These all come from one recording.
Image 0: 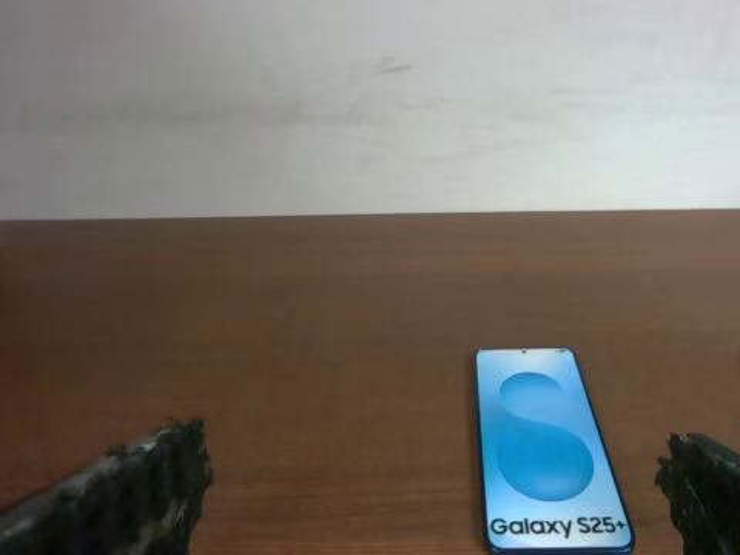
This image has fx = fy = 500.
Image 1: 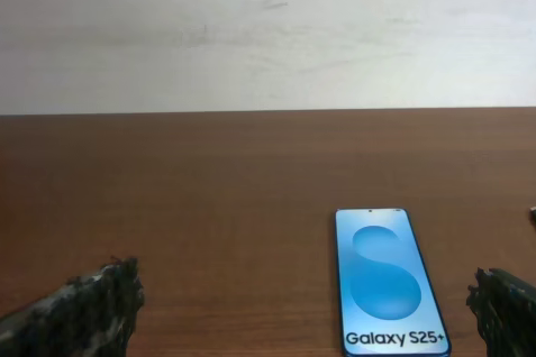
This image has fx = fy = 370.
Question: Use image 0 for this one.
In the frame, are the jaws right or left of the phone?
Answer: left

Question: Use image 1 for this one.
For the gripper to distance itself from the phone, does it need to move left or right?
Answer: left

